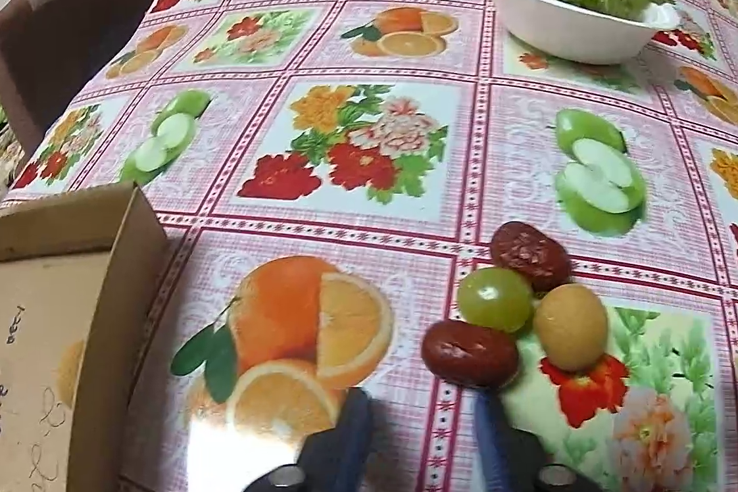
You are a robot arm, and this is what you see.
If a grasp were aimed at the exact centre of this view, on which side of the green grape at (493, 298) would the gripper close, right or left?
left
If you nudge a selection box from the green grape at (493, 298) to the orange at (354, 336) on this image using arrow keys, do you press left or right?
left
